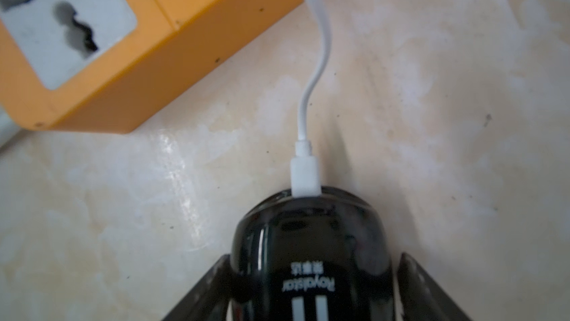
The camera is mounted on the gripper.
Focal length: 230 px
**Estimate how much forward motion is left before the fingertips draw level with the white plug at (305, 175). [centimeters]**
0.6 cm.

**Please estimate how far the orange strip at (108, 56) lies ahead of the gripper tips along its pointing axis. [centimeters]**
0.9 cm.

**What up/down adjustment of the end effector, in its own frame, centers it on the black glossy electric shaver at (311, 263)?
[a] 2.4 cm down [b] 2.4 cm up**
[b]

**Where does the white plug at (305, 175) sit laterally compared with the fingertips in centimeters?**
0.4 cm left.

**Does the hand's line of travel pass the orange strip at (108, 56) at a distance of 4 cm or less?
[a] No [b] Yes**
[a]

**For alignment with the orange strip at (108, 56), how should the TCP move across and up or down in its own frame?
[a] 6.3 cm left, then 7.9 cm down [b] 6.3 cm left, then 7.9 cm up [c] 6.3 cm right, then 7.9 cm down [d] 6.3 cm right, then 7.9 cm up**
[b]

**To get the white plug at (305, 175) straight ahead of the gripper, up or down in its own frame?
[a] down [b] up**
[b]

